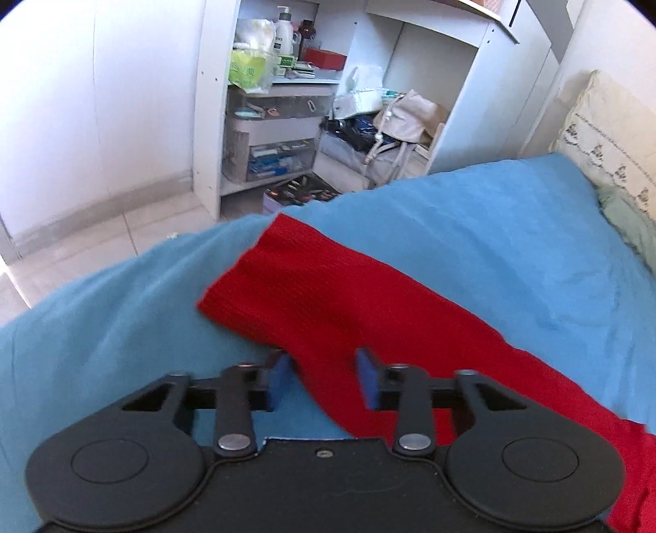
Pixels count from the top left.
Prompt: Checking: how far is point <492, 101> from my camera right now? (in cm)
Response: 62.9

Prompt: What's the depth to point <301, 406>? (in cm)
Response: 14.5

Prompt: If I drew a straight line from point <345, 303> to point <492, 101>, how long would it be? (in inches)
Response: 32.2

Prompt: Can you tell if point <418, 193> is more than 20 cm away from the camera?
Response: yep

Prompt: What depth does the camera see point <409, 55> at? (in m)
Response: 0.683

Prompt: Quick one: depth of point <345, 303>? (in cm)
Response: 16.9

